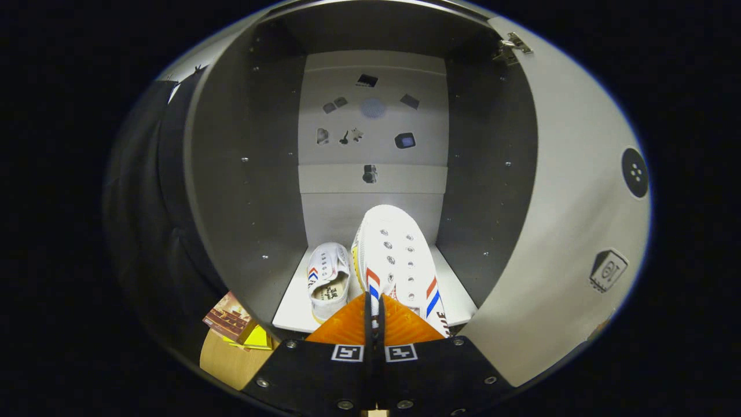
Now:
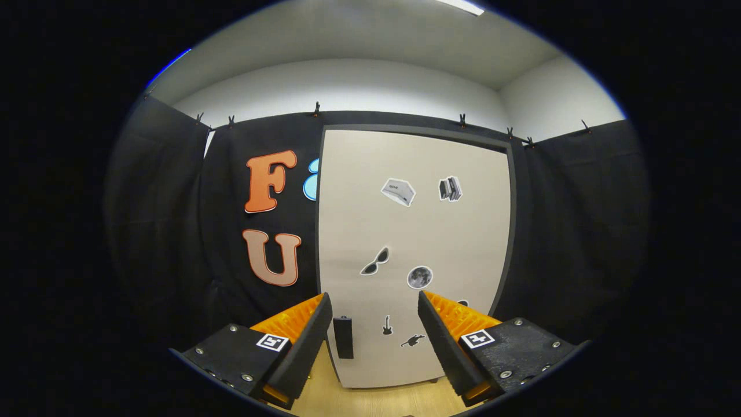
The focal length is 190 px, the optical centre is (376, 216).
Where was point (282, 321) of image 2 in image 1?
moved
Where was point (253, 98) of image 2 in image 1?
out of view
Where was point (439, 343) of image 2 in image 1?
on the gripper
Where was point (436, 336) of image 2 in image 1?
on the gripper
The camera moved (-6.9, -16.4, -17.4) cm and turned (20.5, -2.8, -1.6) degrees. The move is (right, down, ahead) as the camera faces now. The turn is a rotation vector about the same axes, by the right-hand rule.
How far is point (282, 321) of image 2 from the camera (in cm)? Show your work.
Match in image 1: it moved, so can't triangulate
Depth ≈ 8.9 cm
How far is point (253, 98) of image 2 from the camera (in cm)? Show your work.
Match in image 1: out of view, so can't triangulate
Depth ≈ 88.1 cm
